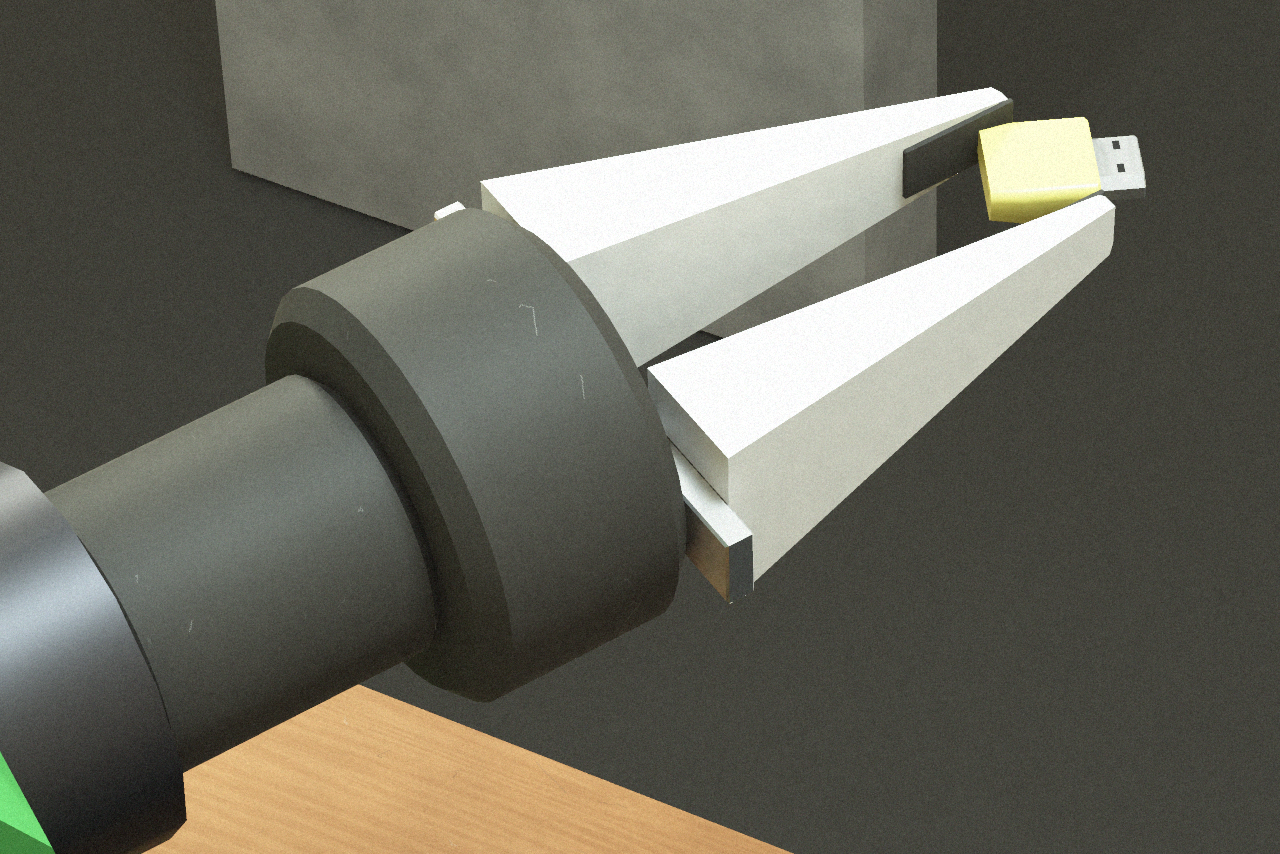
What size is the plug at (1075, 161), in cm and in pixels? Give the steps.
Physical size ≈ 3.1 cm
Endpoints: (982, 179), (1139, 150)
Size in pixels = √((1139 − 982)² + (179 − 150)²) = 160 px
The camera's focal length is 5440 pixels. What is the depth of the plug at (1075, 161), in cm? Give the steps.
Depth = focal length × physical size ÷ size in pixels = 5440 × 3.1 ÷ 160 = 105.4 cm
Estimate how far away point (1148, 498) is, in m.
2.29
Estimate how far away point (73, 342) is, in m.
2.39
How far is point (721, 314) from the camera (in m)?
1.02
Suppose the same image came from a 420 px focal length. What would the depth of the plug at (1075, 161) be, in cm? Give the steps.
Depth = focal length × physical size ÷ size in pixels = 420 × 3.1 ÷ 160 = 8.1 cm
